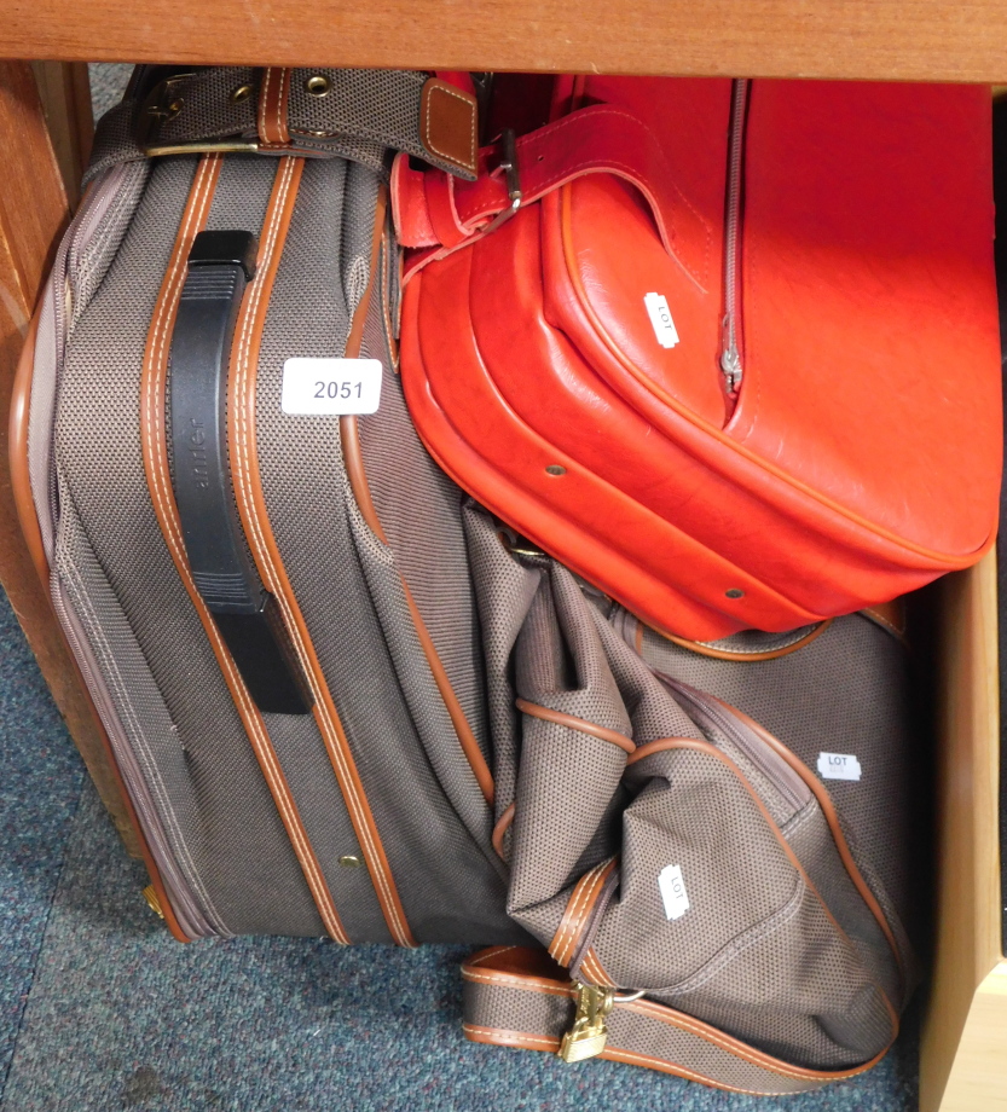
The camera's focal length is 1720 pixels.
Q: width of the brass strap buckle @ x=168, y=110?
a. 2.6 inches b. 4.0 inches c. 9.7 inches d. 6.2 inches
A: a.
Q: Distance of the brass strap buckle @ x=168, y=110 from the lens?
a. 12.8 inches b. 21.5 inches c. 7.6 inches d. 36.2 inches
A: d.
